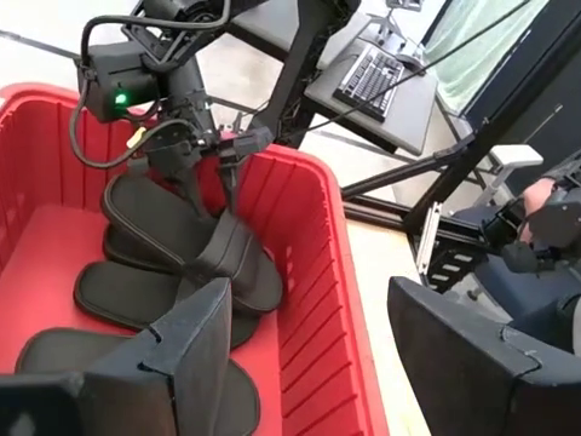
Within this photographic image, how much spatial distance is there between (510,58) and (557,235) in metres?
3.820

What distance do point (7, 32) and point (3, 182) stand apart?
259.0 centimetres

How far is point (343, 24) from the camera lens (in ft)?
1.879

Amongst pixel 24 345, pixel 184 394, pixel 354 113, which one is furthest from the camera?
pixel 354 113

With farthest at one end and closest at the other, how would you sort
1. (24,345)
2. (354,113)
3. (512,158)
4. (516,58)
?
(516,58), (512,158), (354,113), (24,345)

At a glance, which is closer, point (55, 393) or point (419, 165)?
point (55, 393)

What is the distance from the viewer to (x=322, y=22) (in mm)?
564

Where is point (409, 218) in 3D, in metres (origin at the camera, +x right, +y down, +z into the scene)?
(0.265, 0.002, 0.886)

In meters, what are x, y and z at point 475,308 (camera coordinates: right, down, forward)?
(0.874, 0.429, 1.883)

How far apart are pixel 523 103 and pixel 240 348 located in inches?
24.17

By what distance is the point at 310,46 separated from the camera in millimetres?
592

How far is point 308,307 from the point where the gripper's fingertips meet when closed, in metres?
0.424

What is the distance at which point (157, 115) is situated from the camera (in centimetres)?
45.4

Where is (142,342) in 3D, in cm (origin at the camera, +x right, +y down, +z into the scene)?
(-2.6, 2.2, 6.7)

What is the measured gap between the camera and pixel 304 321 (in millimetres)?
525

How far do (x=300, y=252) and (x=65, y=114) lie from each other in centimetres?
36.9

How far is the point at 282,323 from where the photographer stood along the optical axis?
58.6cm

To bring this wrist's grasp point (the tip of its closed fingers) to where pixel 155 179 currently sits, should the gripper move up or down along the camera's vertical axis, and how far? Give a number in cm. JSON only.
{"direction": "up", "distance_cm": 8.0}

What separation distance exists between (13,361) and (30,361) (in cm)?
3.2

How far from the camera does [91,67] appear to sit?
0.382 metres

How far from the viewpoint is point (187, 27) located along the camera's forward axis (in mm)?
379

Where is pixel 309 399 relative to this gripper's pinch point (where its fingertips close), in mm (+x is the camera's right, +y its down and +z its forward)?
(17, 197, 357)

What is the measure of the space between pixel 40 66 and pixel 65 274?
2.300 meters

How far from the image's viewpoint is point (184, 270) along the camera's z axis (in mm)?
523

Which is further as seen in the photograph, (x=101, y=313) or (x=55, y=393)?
(x=101, y=313)

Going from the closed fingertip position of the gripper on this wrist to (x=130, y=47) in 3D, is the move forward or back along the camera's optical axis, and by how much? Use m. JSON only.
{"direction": "forward", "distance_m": 0.285}

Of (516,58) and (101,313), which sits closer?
(101,313)
